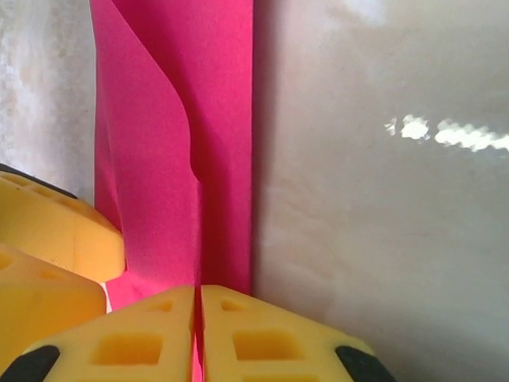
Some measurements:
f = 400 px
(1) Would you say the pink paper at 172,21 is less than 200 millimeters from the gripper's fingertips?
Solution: Yes
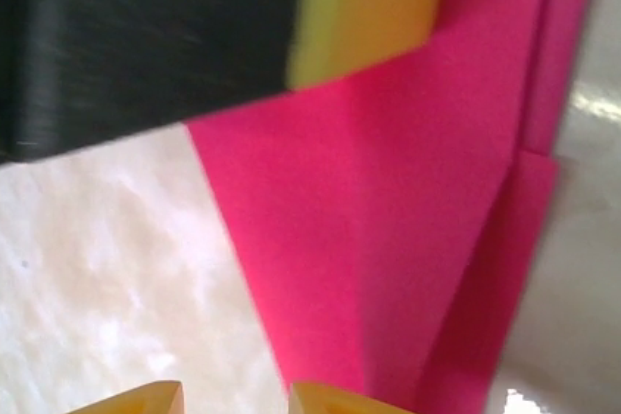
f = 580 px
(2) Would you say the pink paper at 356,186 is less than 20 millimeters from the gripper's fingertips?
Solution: No
